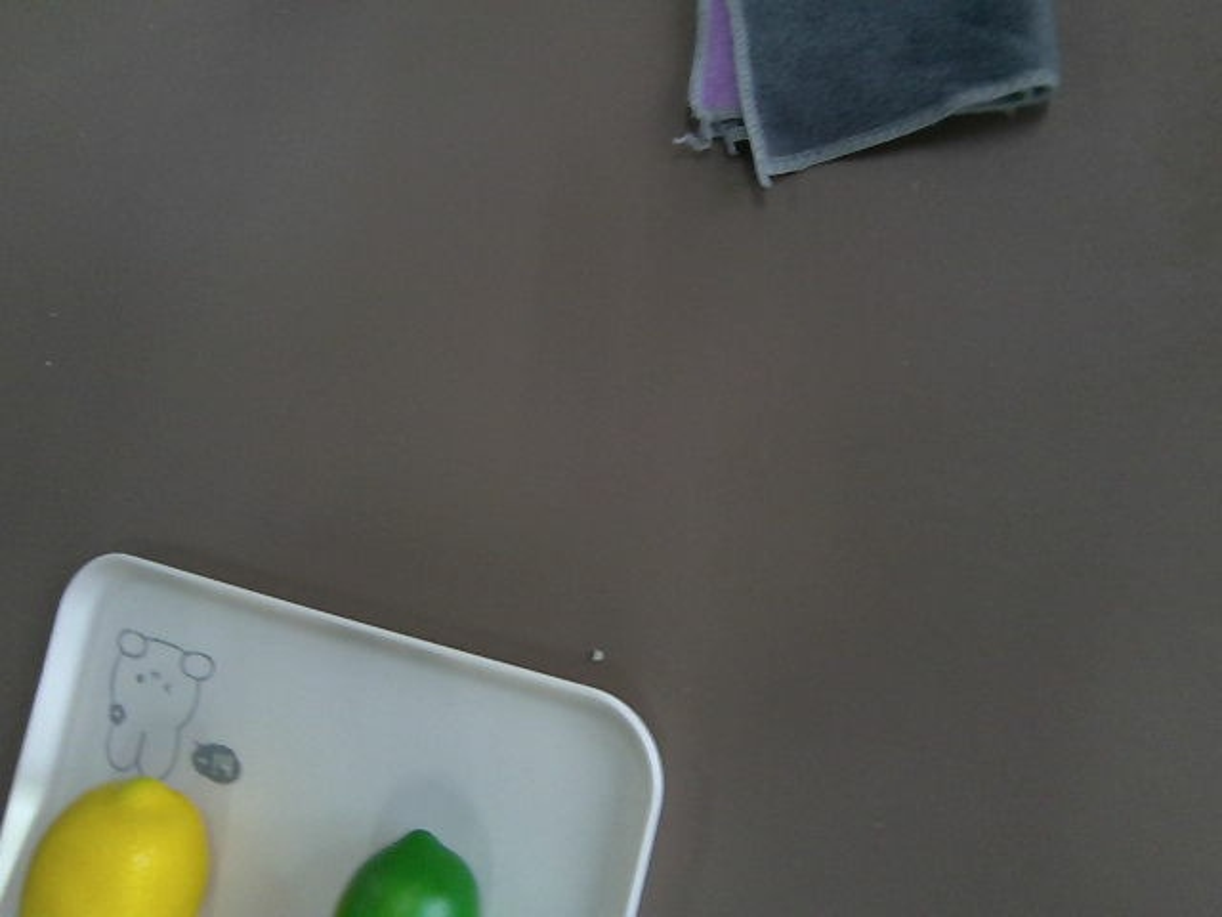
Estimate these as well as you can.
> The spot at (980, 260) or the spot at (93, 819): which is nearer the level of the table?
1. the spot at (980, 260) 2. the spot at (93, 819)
1
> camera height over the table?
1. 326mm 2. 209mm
1
